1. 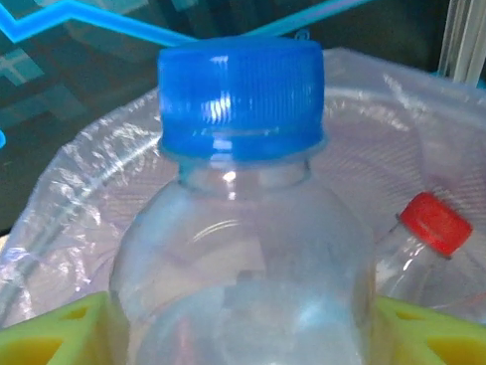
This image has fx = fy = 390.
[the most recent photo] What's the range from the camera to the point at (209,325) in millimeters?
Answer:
65 millimetres.
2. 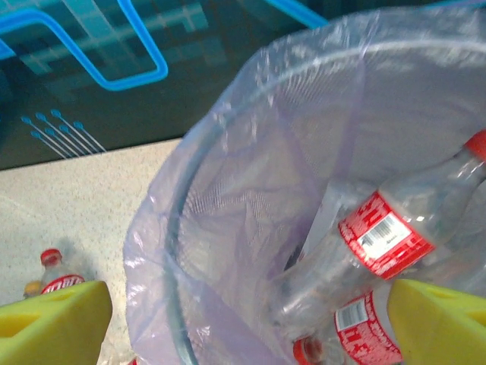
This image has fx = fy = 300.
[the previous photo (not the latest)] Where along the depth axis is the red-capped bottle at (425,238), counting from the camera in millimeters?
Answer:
184 millimetres.
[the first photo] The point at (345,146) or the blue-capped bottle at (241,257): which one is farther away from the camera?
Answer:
The point at (345,146).
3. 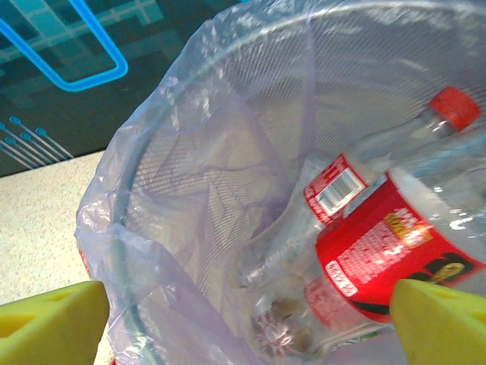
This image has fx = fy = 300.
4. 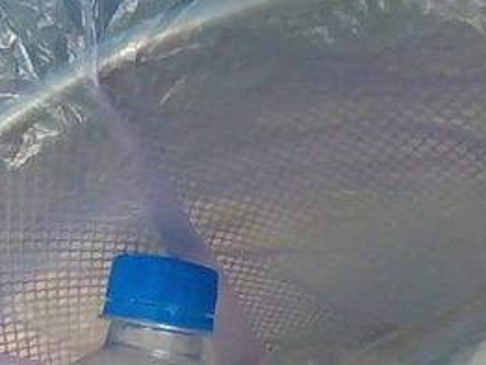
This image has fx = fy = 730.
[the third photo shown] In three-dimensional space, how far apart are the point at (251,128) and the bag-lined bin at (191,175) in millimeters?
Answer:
70 millimetres.
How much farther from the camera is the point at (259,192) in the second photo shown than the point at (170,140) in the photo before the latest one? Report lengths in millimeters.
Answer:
69 millimetres.
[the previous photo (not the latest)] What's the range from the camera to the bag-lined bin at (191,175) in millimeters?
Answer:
229 millimetres.
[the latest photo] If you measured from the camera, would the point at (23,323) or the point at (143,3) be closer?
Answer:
The point at (143,3).
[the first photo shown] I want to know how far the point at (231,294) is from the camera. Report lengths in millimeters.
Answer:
67 millimetres.
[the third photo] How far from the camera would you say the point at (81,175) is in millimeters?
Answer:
604 millimetres.
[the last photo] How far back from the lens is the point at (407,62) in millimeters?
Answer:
156 millimetres.
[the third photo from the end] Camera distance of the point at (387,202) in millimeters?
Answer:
224 millimetres.
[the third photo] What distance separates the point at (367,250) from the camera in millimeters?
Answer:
165 millimetres.
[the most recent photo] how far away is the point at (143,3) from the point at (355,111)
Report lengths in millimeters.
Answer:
54 millimetres.
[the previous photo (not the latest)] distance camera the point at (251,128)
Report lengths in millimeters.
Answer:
259 millimetres.
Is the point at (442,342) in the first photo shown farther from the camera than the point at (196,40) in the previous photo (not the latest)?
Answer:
No.
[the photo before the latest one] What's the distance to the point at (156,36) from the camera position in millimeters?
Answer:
432 millimetres.
